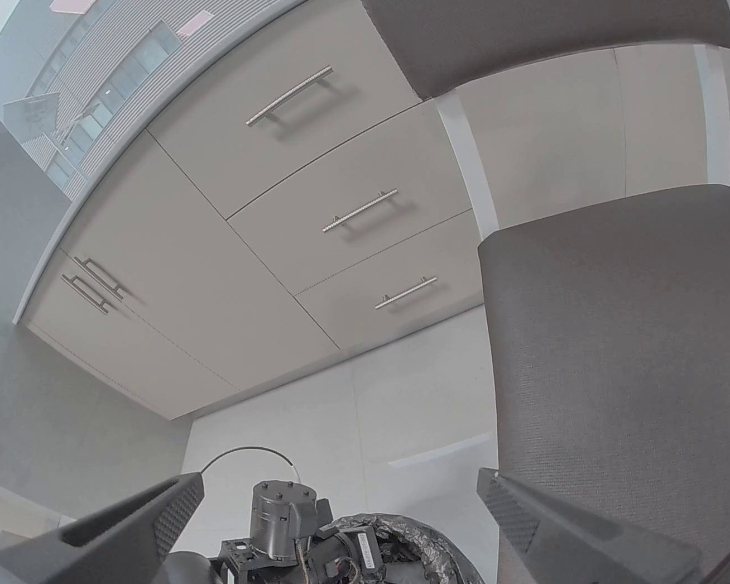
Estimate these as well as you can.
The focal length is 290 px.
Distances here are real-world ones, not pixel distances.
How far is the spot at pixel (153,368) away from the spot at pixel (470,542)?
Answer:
0.947 m.
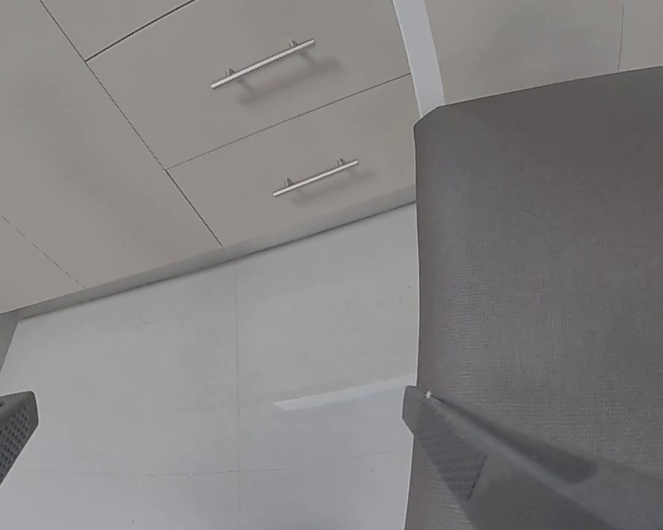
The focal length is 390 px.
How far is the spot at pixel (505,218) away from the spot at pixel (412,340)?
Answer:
0.469 m.
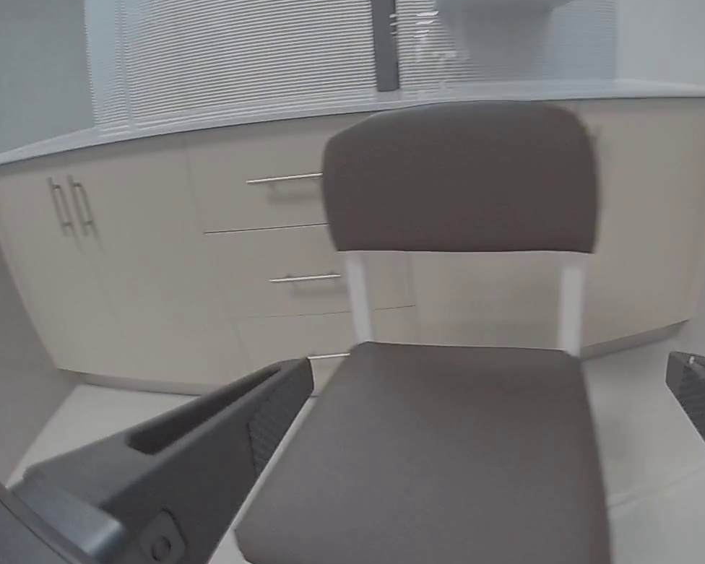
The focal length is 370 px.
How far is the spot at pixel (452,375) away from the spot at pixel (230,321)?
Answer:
0.624 m.
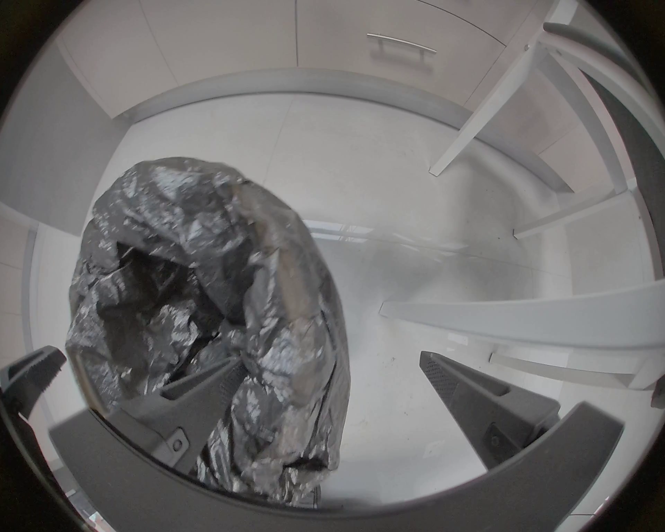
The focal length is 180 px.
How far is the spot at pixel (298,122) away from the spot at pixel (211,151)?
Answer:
0.238 m.
